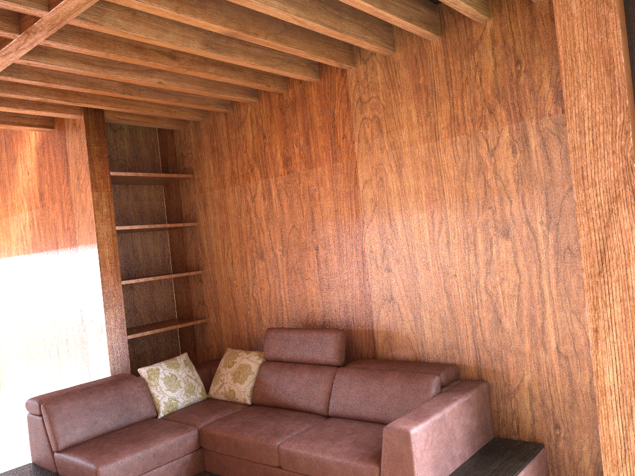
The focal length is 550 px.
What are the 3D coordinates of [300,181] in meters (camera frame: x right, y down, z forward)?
(-0.17, -0.39, 3.60)

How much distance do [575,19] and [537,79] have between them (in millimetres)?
1789

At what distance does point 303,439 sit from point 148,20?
2128 millimetres

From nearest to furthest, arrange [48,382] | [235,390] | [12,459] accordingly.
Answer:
[235,390]
[12,459]
[48,382]

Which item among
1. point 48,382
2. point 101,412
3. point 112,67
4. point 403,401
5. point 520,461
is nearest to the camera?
point 520,461

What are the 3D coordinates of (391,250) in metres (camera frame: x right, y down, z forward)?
(0.38, 0.06, 3.19)

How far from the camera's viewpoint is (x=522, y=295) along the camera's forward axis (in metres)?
2.72

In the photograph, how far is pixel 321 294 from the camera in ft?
11.7

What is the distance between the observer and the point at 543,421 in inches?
106

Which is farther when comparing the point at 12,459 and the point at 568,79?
the point at 12,459

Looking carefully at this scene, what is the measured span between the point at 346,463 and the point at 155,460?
1.11m

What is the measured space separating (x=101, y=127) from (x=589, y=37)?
3.47 meters

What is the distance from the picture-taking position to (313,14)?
8.38 feet

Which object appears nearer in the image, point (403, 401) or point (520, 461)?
point (520, 461)

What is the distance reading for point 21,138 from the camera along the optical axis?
4.31 metres

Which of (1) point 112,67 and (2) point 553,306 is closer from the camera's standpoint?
(2) point 553,306

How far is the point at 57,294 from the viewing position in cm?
408

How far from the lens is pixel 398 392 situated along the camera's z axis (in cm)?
282

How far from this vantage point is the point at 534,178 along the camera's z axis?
2.64 m

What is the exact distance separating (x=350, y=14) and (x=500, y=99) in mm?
866

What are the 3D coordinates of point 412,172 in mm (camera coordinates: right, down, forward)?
(481, -382, 3066)

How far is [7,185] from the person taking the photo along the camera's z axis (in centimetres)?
454

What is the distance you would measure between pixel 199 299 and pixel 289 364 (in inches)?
50.6
